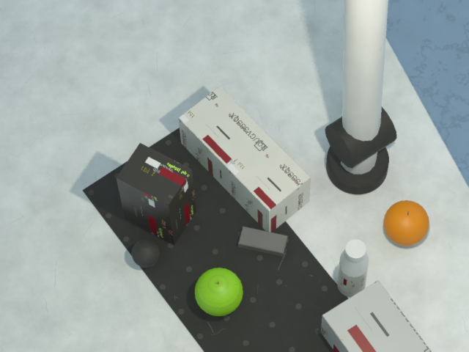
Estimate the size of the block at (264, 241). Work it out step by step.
Physical span ≈ 7.1 cm
Opposite edges: (240, 236), (285, 246)
Span in pixels = sqrt((285 - 240)^2 + (246 - 236)^2) = 46 px
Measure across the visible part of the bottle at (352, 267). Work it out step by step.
Physical span ≈ 4.1 cm
Opposite edges: (339, 266), (367, 269)
Span in pixels = sqrt((367 - 339)^2 + (269 - 266)^2) = 28 px
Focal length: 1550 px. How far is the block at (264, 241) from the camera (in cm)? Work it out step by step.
Depth = focal length * physical span / span in pixels = 1550 * 7.1 / 46 = 239.2 cm
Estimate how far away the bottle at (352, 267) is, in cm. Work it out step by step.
Depth = focal length * physical span / span in pixels = 1550 * 4.1 / 28 = 227.0 cm
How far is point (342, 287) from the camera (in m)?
2.348
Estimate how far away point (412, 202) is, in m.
2.376
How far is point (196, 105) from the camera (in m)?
2.417
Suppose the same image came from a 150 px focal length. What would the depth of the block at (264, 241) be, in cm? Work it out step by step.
Depth = focal length * physical span / span in pixels = 150 * 7.1 / 46 = 23.2 cm
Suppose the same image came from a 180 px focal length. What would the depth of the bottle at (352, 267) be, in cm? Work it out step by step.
Depth = focal length * physical span / span in pixels = 180 * 4.1 / 28 = 26.4 cm
